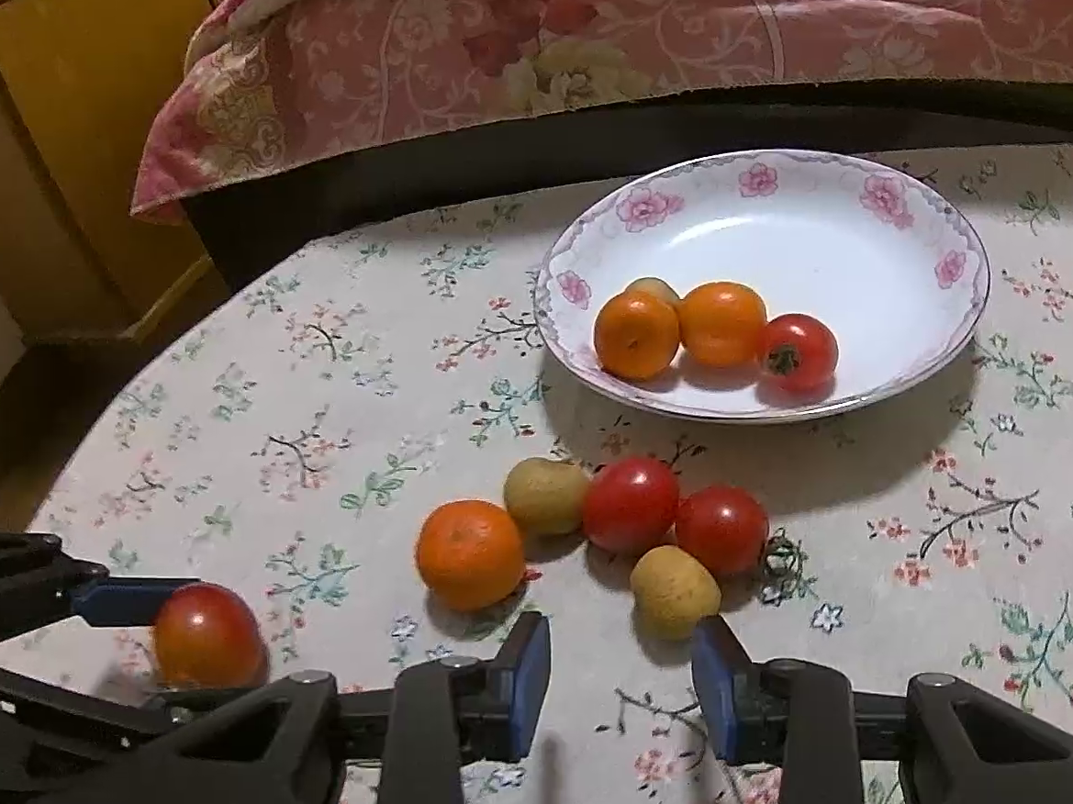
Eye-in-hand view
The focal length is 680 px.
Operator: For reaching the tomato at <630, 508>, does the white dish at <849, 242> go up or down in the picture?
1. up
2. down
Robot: 2
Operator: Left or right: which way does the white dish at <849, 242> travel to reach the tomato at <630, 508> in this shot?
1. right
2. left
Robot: 2
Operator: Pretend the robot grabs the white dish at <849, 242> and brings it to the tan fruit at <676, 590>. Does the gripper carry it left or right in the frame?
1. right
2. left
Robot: 2
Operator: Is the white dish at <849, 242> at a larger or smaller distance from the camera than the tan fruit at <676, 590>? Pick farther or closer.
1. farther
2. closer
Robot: 1
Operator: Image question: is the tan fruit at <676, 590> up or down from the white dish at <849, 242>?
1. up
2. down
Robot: 2
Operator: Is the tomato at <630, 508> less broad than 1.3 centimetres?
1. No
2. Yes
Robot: 1
